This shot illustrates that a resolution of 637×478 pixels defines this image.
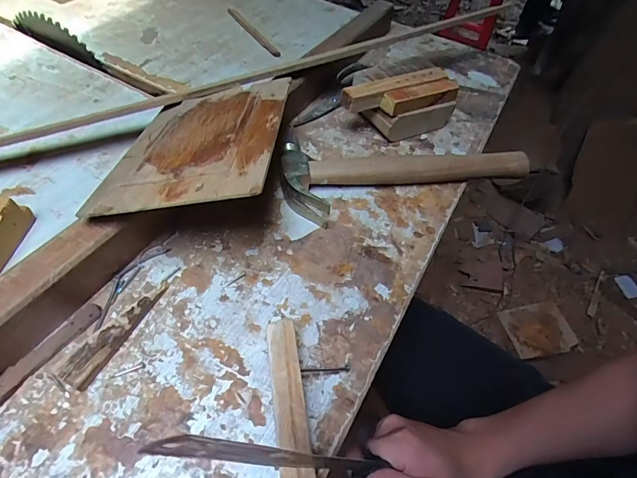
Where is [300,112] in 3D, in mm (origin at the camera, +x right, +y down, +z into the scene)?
(-24, -168, 509)

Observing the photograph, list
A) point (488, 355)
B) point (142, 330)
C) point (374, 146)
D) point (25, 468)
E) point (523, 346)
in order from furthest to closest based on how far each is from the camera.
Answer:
point (523, 346) > point (488, 355) > point (374, 146) > point (142, 330) > point (25, 468)

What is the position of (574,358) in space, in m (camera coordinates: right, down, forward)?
(0.767, 0.358, 1.139)

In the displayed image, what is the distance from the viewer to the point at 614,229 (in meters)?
1.409

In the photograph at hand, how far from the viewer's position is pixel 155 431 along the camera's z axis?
0.265 m

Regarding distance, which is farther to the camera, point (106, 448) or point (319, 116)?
point (319, 116)

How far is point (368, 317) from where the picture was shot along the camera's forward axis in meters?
0.336

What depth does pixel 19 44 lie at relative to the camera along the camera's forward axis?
1.862 ft

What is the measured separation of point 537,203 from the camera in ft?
4.502

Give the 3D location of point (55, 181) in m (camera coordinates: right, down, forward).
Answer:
(-0.278, -0.061, 0.403)

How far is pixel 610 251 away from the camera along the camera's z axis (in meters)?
1.376

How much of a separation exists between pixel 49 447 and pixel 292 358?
17.0 cm

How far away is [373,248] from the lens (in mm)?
383

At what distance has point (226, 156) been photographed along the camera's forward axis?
0.308 metres

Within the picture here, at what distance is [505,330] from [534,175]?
544 millimetres

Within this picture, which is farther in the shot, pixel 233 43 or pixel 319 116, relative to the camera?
pixel 233 43

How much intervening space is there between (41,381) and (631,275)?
5.483 feet

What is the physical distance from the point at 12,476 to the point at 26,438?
0.072ft

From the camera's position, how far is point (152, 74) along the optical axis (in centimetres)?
55.5

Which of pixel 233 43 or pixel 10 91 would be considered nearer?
pixel 10 91

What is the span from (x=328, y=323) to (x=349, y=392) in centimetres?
5.9

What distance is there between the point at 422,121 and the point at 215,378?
1.267ft

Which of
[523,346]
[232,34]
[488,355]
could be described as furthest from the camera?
[523,346]
